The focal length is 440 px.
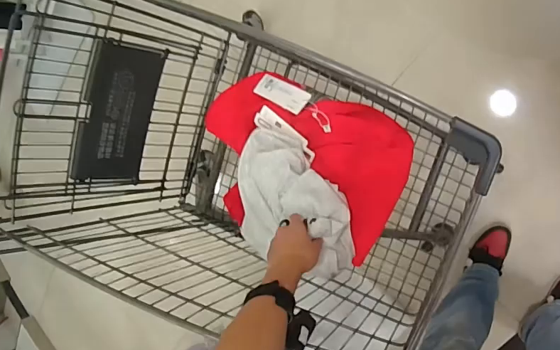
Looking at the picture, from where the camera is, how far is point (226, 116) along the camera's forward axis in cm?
87.0

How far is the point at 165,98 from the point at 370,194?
1.423 feet

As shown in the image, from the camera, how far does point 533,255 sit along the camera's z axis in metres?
1.038

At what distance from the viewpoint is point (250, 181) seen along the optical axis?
78.5 centimetres

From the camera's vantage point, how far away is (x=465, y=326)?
81.4 cm

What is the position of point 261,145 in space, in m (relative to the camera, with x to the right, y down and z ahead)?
(-0.033, -0.054, 0.789)

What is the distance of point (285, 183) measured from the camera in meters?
0.749

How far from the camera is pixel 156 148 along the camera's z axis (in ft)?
2.838

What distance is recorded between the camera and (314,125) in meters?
0.772

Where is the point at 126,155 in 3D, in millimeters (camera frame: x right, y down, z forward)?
(-297, -40, 805)

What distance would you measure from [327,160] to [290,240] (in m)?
0.198

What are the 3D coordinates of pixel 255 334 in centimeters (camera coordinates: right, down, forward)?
(-2.9, 16.1, 42.4)

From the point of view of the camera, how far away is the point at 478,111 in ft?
3.701

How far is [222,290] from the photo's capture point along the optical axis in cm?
67.0
